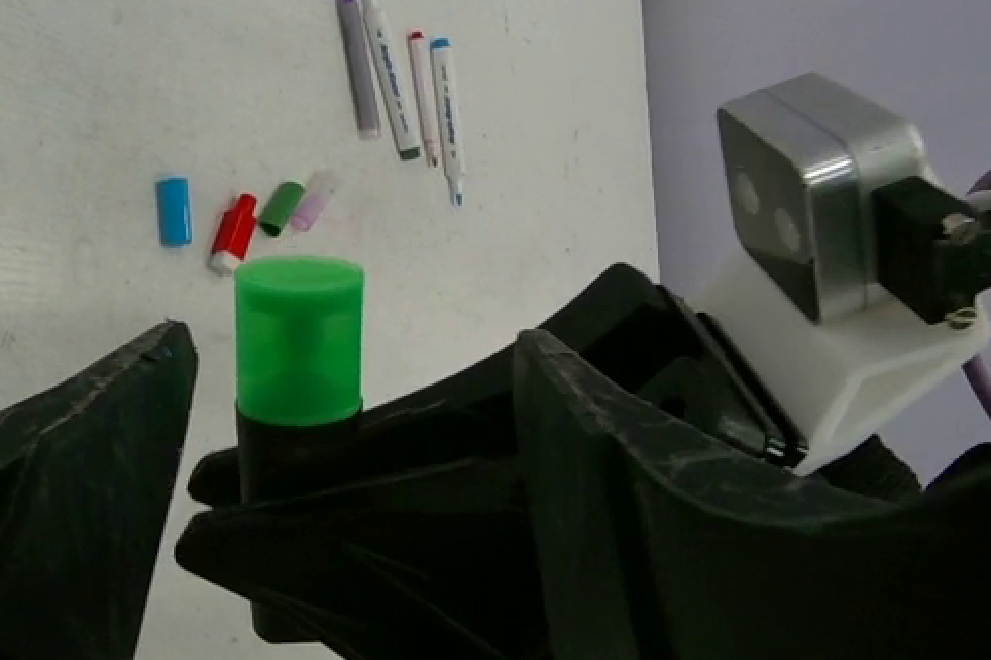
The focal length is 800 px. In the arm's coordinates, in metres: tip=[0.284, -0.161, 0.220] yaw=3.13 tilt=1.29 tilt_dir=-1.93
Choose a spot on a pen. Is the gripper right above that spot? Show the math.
Pen: pixel (378, 31)
Where the gripper would land: (291, 351)
Gap right in the picture ≈ 0.225 m
Gap up in the picture ≈ 0.233 m
Picture right, in the arm's axes = (cos(yaw), sin(yaw)) = (cos(3.13), sin(3.13)) = (-1.000, 0.012)
Picture up, in the arm's axes = (-sin(yaw), cos(yaw)) = (-0.012, -1.000)
Move = gap right × picture right + gap up × picture up = 0.225 × (-1.000, 0.012) + 0.233 × (-0.012, -1.000) = (-0.228, -0.230) m
Goal = tip + move = (0.284, -0.161) + (-0.228, -0.230) = (0.056, -0.391) m
Distance to move = √((-0.228)² + (-0.230)²) = 0.324 m
Lined up (within 0.02 m)? 0.324 ≥ 0.02, so no
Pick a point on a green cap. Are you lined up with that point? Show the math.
Green cap: pixel (297, 303)
Where the gripper would land: (291, 351)
Gap right in the picture ≈ -0.003 m
Gap up in the picture ≈ 0.009 m
Picture right, in the arm's axes = (cos(yaw), sin(yaw)) = (cos(3.13), sin(3.13)) = (-1.000, 0.012)
Picture up, in the arm's axes = (-sin(yaw), cos(yaw)) = (-0.012, -1.000)
Move = gap right × picture right + gap up × picture up = -0.003 × (-1.000, 0.012) + 0.009 × (-0.012, -1.000) = (0.003, -0.009) m
Goal = tip + move = (0.284, -0.161) + (0.003, -0.009) = (0.287, -0.170) m
Distance to move = √(0.003² + (-0.009)²) = 0.009 m
Lined up (within 0.02 m)? 0.009 < 0.02, so yes
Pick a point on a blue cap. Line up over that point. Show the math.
Blue cap: pixel (172, 192)
Where the gripper would land: (291, 351)
Gap right in the picture ≈ 0.090 m (as if seen from straight overhead; perspective puts the point's pixel left of the landing spot)
Gap up in the picture ≈ 0.095 m
Picture right, in the arm's axes = (cos(yaw), sin(yaw)) = (cos(3.13), sin(3.13)) = (-1.000, 0.012)
Picture up, in the arm's axes = (-sin(yaw), cos(yaw)) = (-0.012, -1.000)
Move = gap right × picture right + gap up × picture up = 0.090 × (-1.000, 0.012) + 0.095 × (-0.012, -1.000) = (-0.091, -0.094) m
Goal = tip + move = (0.284, -0.161) + (-0.091, -0.094) = (0.193, -0.255) m
Distance to move = √((-0.091)² + (-0.094)²) = 0.131 m
Already lined up (within 0.02 m)? 0.131 ≥ 0.02, so no
